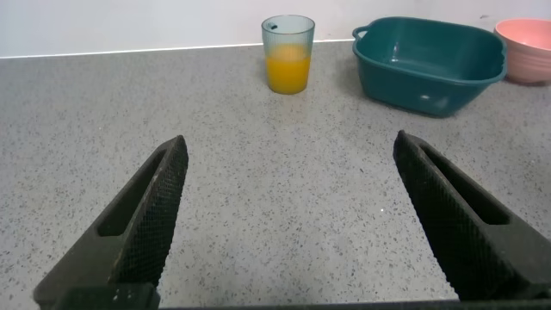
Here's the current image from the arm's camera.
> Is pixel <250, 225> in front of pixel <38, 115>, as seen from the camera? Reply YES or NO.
YES
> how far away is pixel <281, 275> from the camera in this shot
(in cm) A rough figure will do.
26 cm
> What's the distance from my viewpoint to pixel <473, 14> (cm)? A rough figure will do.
61 cm
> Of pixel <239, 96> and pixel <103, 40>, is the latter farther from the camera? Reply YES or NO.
YES
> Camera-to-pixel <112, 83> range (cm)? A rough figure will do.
54 cm
